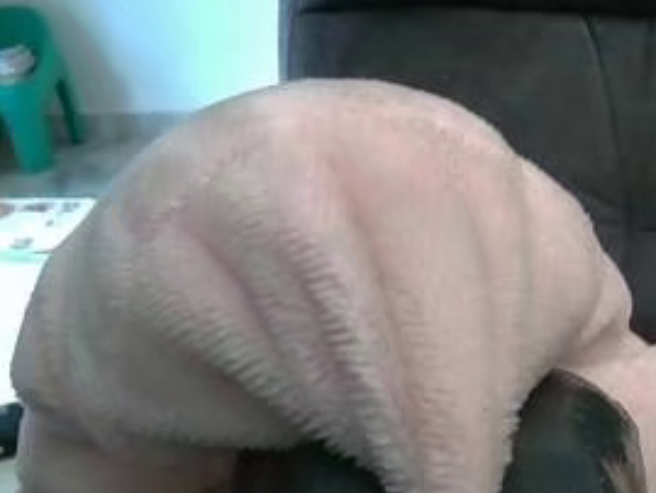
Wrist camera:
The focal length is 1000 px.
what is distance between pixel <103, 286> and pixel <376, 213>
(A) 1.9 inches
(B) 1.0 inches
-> (B) 1.0 inches
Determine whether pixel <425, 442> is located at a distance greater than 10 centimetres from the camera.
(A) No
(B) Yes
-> (A) No
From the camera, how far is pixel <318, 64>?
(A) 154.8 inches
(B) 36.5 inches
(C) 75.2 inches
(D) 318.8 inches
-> (B) 36.5 inches
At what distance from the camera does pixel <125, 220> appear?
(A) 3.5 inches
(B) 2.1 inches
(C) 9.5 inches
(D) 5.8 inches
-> (A) 3.5 inches
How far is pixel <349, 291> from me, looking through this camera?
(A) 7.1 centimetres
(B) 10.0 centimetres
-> (A) 7.1 centimetres
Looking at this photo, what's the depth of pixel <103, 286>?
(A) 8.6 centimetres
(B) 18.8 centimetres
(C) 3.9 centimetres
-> (A) 8.6 centimetres
